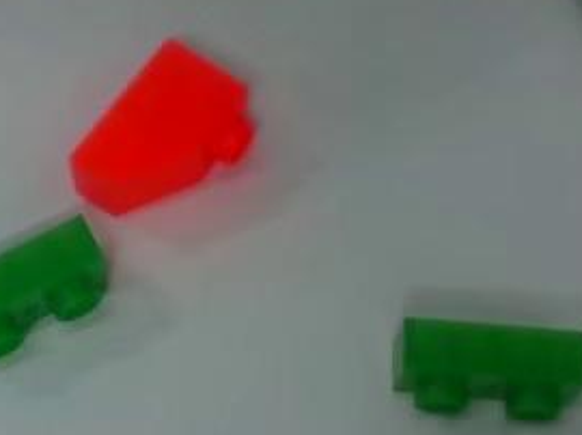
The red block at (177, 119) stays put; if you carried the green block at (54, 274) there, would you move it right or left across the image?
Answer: right
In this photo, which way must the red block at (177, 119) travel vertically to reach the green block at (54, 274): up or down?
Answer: down
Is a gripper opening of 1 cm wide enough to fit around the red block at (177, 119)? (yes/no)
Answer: no
